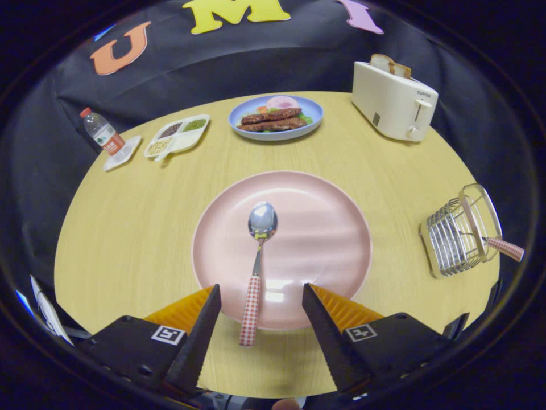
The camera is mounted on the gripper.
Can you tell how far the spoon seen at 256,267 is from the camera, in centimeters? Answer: 18.8 cm
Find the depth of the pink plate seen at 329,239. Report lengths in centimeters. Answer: 20.4 cm
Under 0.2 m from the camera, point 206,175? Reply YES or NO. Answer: NO
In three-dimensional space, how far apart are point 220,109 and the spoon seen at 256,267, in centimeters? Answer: 48.5 cm
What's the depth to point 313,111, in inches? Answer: 14.1 in
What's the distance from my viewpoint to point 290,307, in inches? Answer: 6.4 in
